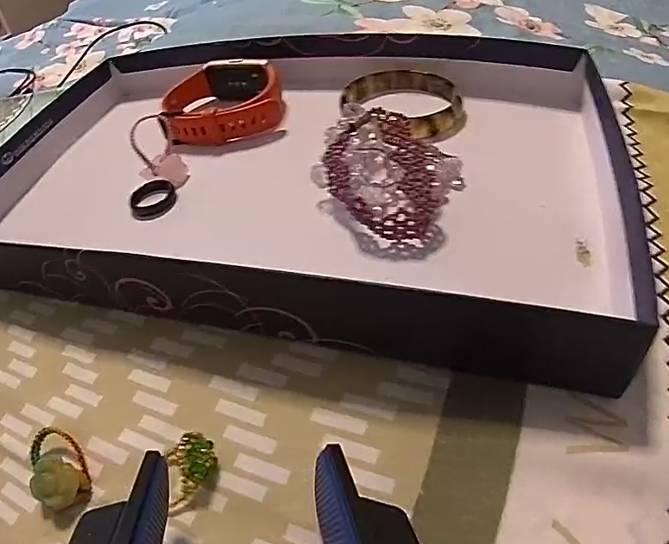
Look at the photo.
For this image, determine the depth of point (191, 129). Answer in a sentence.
In camera coordinates, point (191, 129) has a depth of 25.5 centimetres.
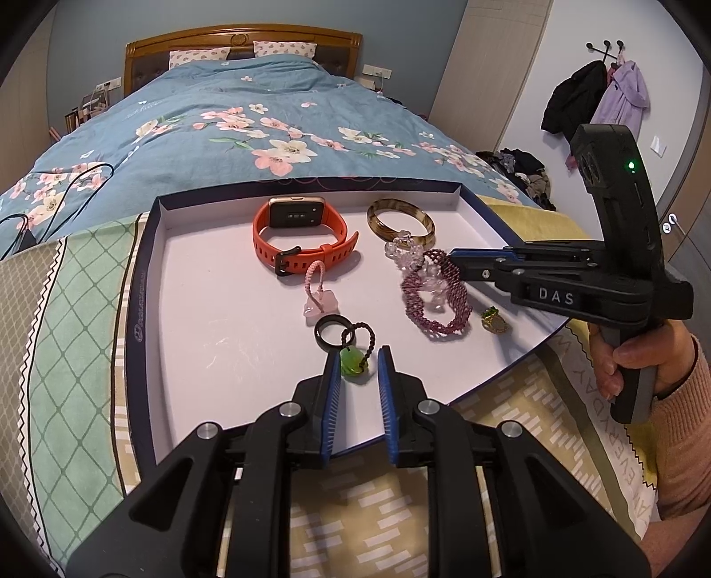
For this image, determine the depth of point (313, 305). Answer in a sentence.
In camera coordinates, point (313, 305) has a depth of 15.1 centimetres.
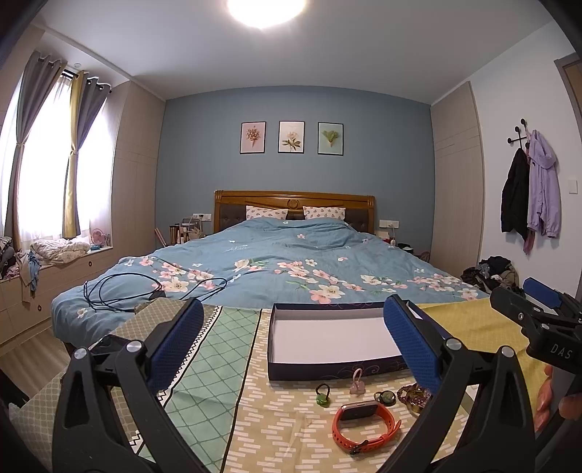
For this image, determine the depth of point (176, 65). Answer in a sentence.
In camera coordinates, point (176, 65) has a depth of 163.4 centimetres.
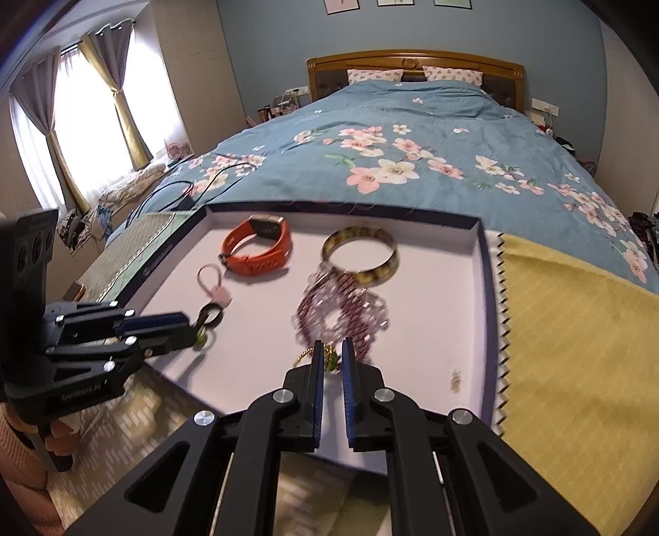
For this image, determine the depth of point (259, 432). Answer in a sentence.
In camera coordinates, point (259, 432) has a depth of 6.2 centimetres.
